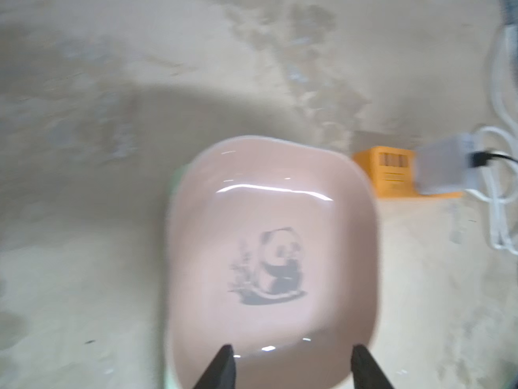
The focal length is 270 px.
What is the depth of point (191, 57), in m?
0.201
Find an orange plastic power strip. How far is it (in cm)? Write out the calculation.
Location: (389, 171)
Opposite edges: (407, 150), (407, 197)
Size in the image = 197 - 150 = 47 px
Real size: about 4.7 cm
Distance = focal length * real size / size in the image = 270 * 4.7 / 47 = 27.0 cm
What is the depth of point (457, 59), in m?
0.413
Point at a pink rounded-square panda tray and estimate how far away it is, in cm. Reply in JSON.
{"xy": [271, 224], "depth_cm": 20.9}
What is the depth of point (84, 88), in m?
0.167
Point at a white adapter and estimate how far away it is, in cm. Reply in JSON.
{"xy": [443, 167], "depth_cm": 26.7}
